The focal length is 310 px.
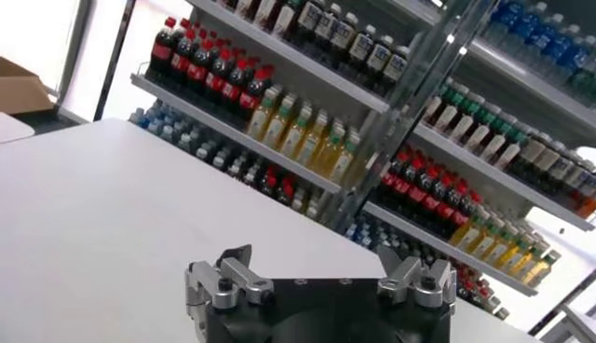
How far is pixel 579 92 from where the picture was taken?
1.164 meters

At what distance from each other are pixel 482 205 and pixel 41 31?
249.5cm

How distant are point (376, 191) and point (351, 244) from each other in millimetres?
598

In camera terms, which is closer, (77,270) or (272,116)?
(77,270)

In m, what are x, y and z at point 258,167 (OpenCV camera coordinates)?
(-0.172, -0.039, 1.337)

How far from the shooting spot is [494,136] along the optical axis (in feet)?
3.840

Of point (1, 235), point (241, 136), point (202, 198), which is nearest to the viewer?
point (1, 235)

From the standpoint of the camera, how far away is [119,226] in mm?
393

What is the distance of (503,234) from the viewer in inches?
49.86

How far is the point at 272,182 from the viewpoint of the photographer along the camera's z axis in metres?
1.233

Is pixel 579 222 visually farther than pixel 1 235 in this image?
Yes

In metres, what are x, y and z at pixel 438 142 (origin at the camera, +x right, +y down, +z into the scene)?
(0.524, -0.128, 1.146)

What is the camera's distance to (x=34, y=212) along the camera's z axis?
346mm

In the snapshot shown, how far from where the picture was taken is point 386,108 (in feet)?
3.618

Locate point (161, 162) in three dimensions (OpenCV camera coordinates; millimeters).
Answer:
(-254, -26, 569)

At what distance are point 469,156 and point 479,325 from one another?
683mm

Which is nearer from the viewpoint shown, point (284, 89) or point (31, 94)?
point (284, 89)

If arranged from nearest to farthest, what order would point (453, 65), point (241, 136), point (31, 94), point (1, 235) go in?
point (1, 235) < point (453, 65) < point (241, 136) < point (31, 94)

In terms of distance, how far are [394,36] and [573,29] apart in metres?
0.614

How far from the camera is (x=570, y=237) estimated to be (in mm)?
1688

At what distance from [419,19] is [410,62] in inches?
5.97

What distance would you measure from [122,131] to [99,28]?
5.002 ft

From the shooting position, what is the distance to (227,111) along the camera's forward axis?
117.5cm
